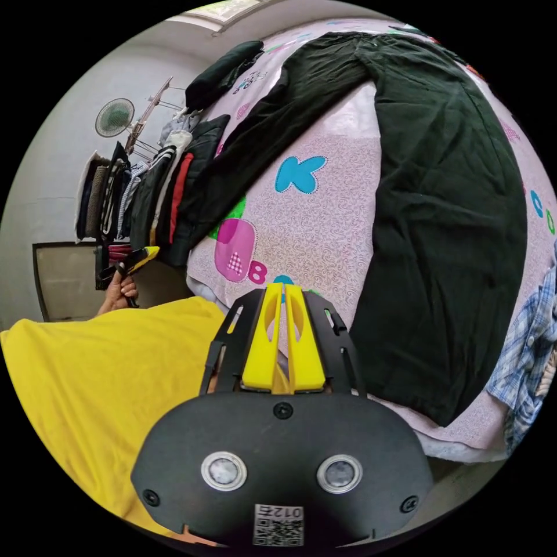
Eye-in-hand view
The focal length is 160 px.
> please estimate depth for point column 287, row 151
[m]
The depth is 0.257 m.
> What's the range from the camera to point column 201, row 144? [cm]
40.5 cm, roughly.
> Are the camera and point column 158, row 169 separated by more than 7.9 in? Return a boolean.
true
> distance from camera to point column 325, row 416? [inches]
1.6 in.
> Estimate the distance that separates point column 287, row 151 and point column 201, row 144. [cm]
Roughly 39.0 cm in a straight line.
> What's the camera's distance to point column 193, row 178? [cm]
The camera is 42.3 cm from point column 193, row 178.
